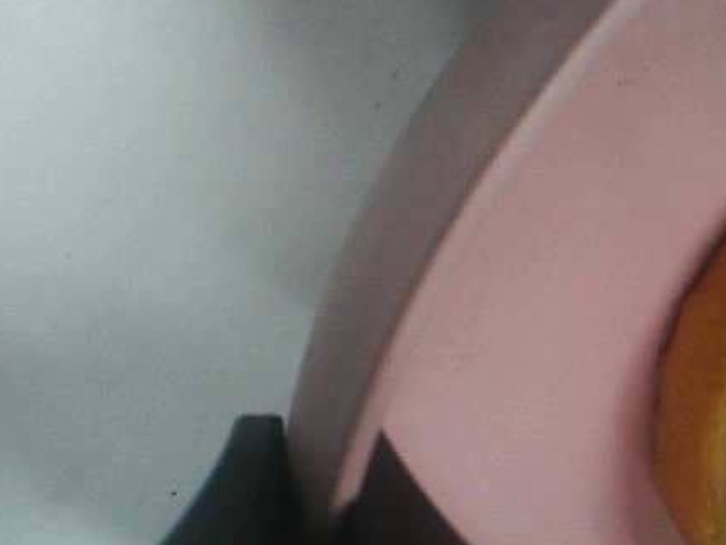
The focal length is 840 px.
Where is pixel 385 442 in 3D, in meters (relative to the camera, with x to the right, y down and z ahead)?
(0.003, 0.021, 0.105)

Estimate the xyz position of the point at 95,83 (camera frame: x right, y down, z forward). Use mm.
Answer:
(-64, -45, 199)

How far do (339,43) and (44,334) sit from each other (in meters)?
0.112

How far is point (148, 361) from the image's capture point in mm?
237

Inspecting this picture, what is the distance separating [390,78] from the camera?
0.811 feet

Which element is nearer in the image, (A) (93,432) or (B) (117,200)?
(B) (117,200)

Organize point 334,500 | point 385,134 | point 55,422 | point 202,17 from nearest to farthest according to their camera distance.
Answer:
point 334,500 < point 202,17 < point 55,422 < point 385,134

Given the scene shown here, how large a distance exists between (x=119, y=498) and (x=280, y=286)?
7.9 cm

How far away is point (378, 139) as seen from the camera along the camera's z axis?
25.3 centimetres

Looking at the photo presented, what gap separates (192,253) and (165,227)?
1.2 cm

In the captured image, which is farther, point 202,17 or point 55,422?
point 55,422

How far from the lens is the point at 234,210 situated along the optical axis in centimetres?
23.4

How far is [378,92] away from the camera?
0.247 meters

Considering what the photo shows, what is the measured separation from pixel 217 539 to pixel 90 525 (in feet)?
0.606

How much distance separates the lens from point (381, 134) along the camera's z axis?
0.831 ft

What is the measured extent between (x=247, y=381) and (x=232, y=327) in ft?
0.069

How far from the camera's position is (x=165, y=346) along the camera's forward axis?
0.783 ft

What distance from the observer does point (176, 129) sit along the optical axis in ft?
0.707

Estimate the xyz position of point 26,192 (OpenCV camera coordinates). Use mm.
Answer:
(-81, -19, 200)

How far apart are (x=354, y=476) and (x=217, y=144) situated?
0.146 meters

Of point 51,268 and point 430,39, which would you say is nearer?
point 51,268

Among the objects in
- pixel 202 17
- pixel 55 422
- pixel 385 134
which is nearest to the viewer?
pixel 202 17

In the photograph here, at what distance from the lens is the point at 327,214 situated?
9.97 inches
